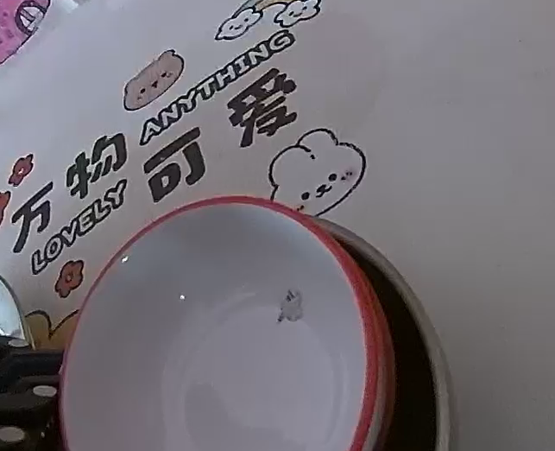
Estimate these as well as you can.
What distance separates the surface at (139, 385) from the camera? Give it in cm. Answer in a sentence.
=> The z-distance from the camera to the surface at (139, 385) is 16 centimetres.
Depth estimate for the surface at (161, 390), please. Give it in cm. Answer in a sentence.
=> In camera coordinates, the surface at (161, 390) has a depth of 16 centimetres.
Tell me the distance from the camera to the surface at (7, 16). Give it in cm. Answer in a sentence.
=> The range from the camera to the surface at (7, 16) is 41 centimetres.
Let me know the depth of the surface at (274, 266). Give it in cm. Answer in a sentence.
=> The range from the camera to the surface at (274, 266) is 15 centimetres.
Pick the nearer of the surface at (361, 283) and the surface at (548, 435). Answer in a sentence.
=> Of the surface at (361, 283) and the surface at (548, 435), the shallower in depth is the surface at (361, 283).
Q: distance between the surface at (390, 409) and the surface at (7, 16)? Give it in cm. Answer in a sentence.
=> The estimated distance from the surface at (7, 16) to the surface at (390, 409) is 42 centimetres.
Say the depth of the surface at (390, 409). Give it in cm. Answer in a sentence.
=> Relative to the camera, the surface at (390, 409) sits at a depth of 12 centimetres.
